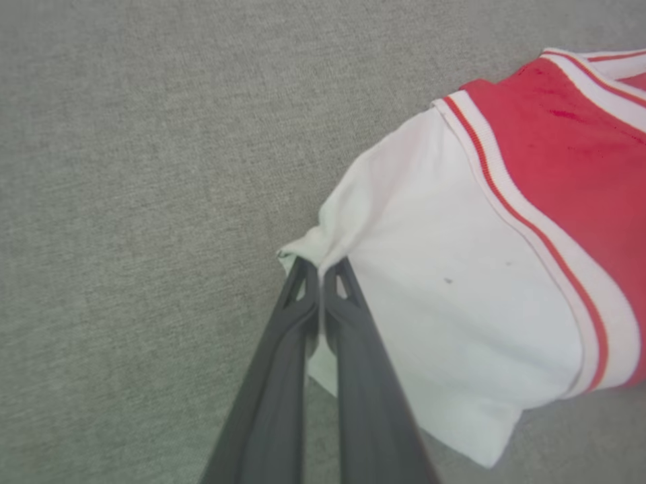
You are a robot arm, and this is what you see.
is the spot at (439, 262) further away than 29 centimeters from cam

No

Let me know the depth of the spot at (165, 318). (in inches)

4.9 inches

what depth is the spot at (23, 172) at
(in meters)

0.136 meters

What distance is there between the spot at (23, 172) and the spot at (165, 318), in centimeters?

8.8 centimeters

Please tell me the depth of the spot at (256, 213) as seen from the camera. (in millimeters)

137 millimeters

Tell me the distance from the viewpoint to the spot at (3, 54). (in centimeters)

15.3 centimeters

